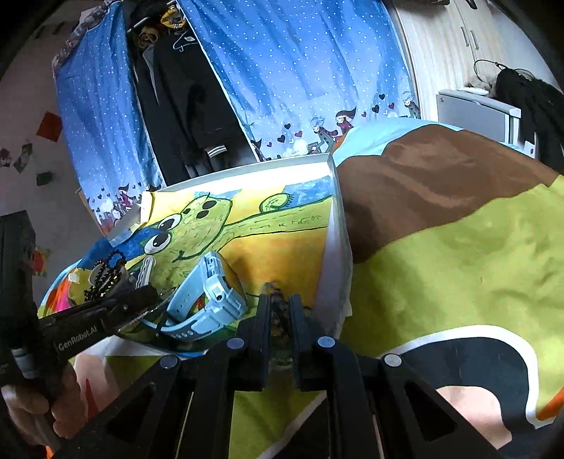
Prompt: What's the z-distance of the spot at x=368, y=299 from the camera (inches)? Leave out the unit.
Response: 5.8

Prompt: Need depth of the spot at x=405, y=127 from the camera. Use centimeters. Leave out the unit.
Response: 25.7

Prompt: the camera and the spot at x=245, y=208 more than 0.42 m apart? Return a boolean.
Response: False

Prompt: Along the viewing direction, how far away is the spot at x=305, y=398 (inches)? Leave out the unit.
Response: 4.3

